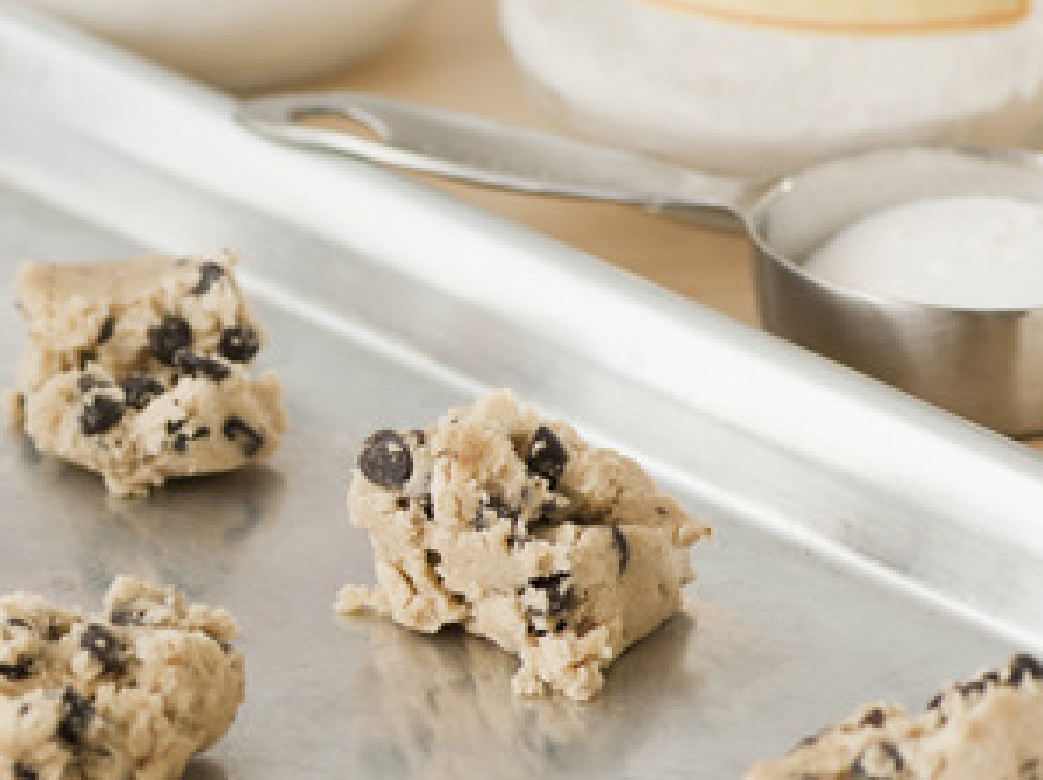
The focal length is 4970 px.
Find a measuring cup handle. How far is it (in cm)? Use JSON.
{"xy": [488, 152], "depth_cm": 82.9}
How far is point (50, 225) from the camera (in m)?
0.857
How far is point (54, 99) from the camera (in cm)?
87.4
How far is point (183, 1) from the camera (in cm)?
87.8
